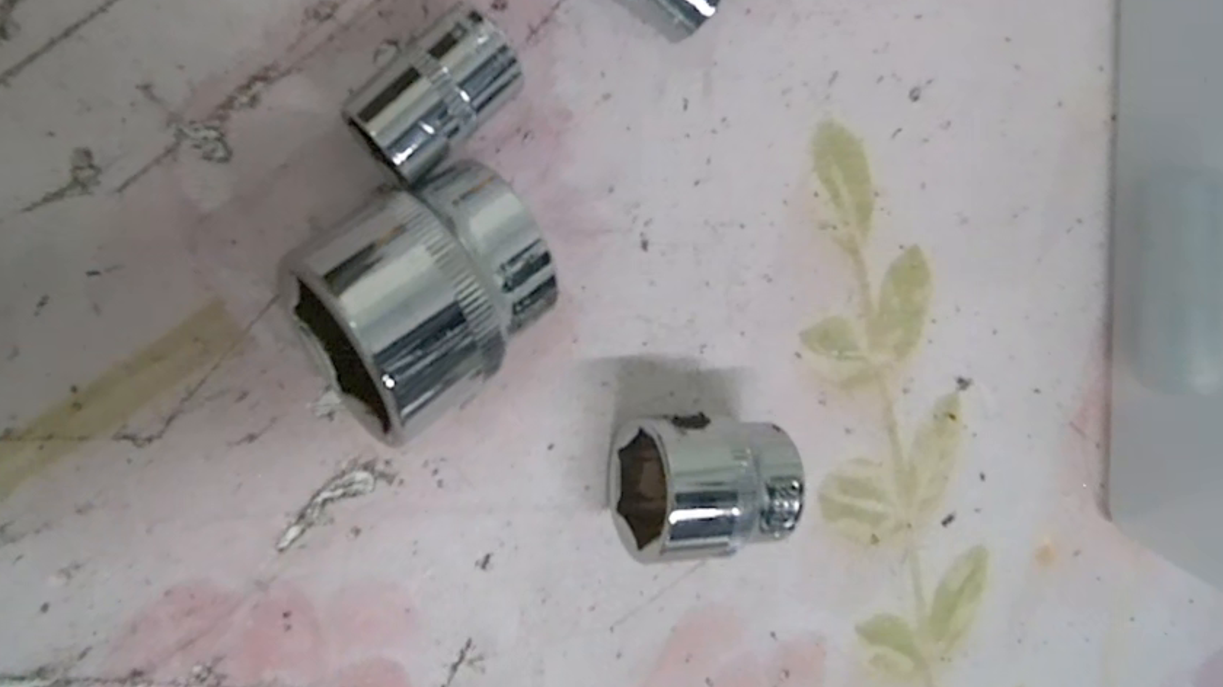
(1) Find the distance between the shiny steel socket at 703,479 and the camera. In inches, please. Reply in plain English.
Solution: Measured from the camera, the shiny steel socket at 703,479 is 7 in away.
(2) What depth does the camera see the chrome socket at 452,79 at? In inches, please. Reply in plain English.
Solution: Seen from the camera, the chrome socket at 452,79 lies at a depth of 6 in.
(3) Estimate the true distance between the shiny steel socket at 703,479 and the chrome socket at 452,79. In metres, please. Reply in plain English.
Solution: A string stretched from the shiny steel socket at 703,479 to the chrome socket at 452,79 would measure 0.08 m.
